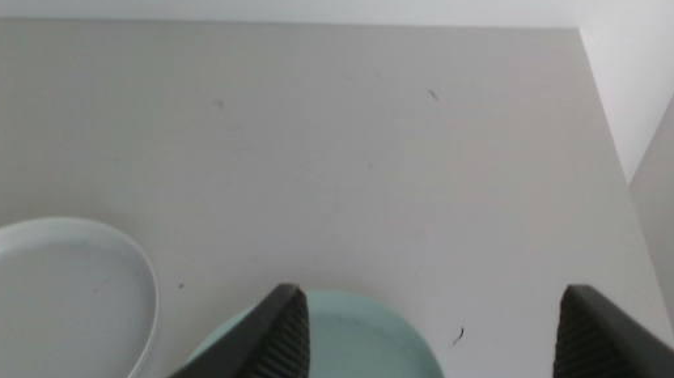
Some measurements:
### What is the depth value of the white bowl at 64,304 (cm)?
44.6cm

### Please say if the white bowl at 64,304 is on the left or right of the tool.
left

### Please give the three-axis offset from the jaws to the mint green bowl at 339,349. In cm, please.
left: 5.5cm, down: 20.4cm, forward: 25.7cm

